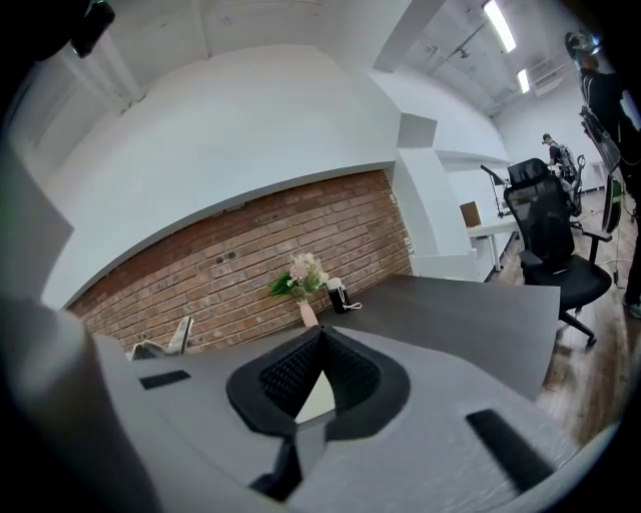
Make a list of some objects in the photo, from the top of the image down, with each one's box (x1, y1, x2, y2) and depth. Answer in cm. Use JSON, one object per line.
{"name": "flower bouquet", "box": [268, 253, 329, 326], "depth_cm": 56.7}
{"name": "black cylindrical container", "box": [327, 279, 350, 314], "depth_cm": 65.7}
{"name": "pink flower vase", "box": [297, 300, 318, 327], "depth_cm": 63.7}

